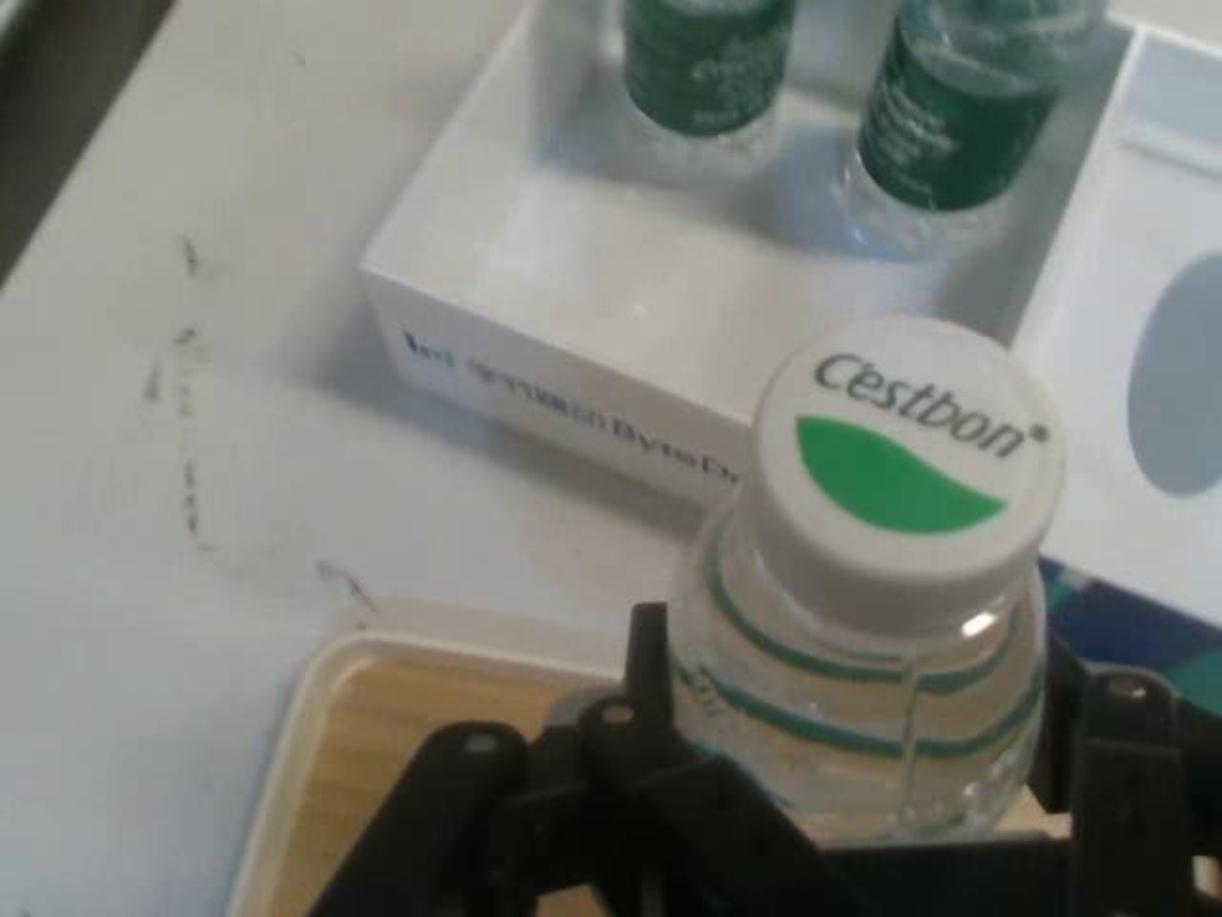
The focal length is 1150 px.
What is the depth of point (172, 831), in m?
0.36
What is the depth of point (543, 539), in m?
0.40
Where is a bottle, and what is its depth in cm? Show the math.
Position in the image: (974, 75)
Endpoints: (878, 79), (1037, 136)
Size in pixels = √((1037 - 878)² + (136 - 79)²) = 169 px
Actual size ≈ 5.6 cm
Distance from the camera = focal length · actual size / size in pixels = 1150 · 5.6 / 169 = 38.1 cm
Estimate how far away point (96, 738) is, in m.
0.37
